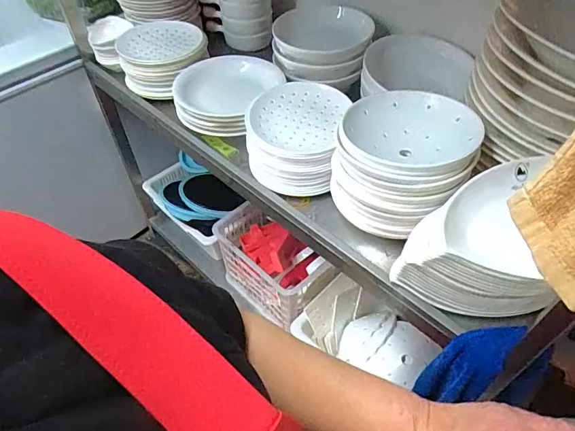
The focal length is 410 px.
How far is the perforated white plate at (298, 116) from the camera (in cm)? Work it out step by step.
Endpoints: (245, 115), (343, 114)
True span ≈ 19.1 cm
Span in pixels = √((343 − 245)² + (115 − 114)²) = 98 px
Distance = focal length × true span ÷ span in pixels = 410 × 19.1 ÷ 98 = 79.9 cm
